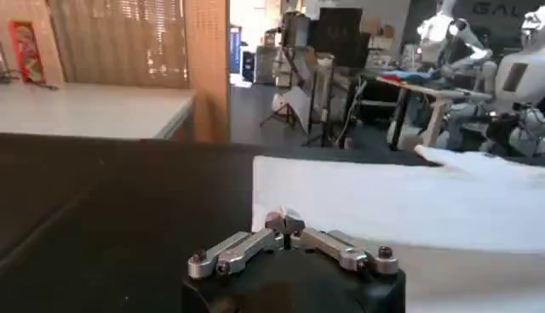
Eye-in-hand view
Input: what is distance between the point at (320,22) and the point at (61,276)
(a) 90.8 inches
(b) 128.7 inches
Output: (a)
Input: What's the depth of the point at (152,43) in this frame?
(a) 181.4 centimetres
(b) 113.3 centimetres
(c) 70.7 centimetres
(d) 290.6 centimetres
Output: (b)
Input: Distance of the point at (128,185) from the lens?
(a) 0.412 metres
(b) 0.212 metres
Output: (a)
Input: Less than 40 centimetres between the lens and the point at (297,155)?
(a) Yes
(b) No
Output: (b)
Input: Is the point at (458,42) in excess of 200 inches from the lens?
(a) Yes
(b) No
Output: (b)
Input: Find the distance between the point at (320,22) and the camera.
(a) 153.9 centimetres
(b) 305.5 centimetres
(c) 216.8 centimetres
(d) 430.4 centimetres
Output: (c)
